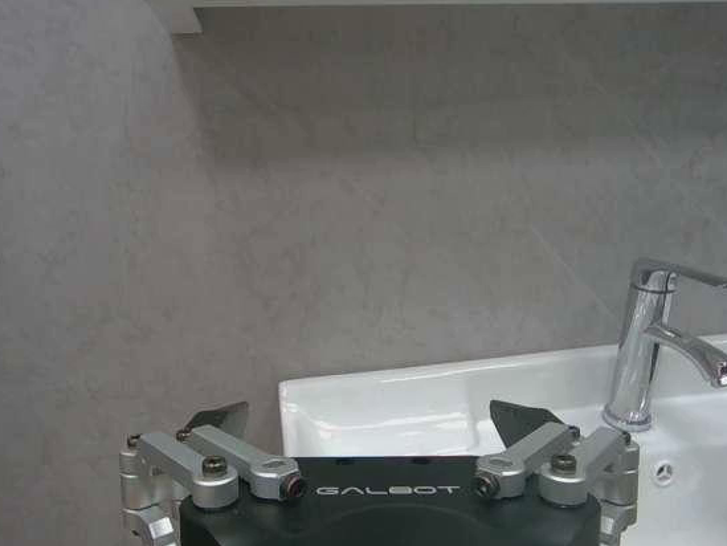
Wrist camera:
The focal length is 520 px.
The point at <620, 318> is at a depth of 65 centimeters.
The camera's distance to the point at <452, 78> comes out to 54 centimeters.
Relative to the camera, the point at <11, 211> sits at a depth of 51 centimeters.
